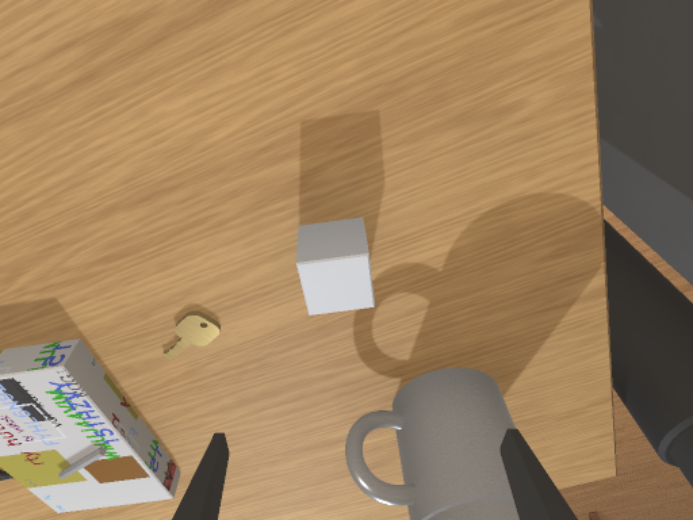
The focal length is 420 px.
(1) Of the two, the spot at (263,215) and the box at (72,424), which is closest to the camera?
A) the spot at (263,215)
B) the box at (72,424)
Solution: A
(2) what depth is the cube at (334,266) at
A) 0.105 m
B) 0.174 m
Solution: B
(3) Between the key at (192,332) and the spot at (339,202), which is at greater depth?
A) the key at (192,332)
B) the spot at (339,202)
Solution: A
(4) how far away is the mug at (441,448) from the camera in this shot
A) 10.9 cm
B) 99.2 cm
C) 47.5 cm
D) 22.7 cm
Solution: D
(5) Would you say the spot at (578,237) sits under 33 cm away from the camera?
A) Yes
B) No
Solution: A
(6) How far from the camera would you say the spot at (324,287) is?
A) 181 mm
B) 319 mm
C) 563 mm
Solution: A
